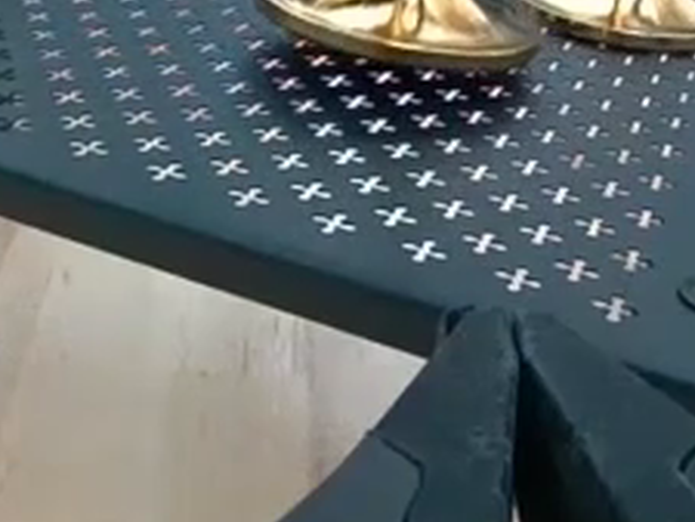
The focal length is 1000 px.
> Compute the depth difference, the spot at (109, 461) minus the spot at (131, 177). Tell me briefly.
The spot at (109, 461) sits 133 millimeters further back.
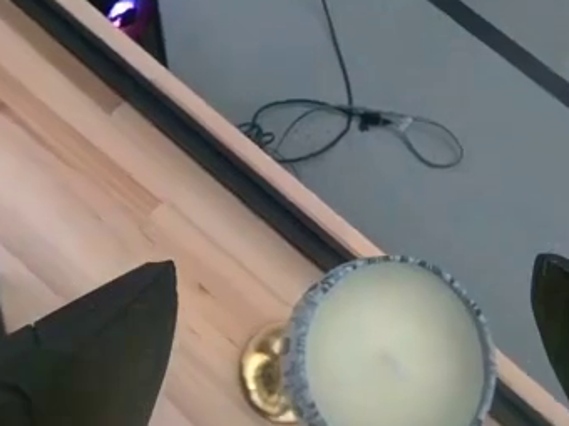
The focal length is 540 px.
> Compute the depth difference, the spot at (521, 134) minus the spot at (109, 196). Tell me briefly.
The spot at (521, 134) sits 1001 millimeters further back.
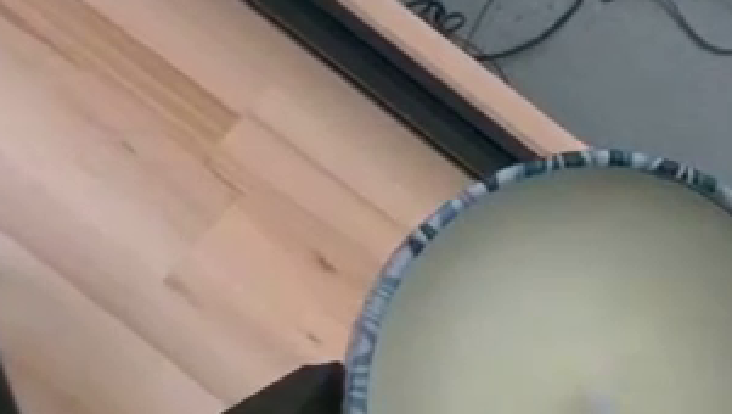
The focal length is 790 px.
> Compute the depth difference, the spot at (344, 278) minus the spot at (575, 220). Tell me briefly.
The spot at (344, 278) sits 223 millimeters further back.
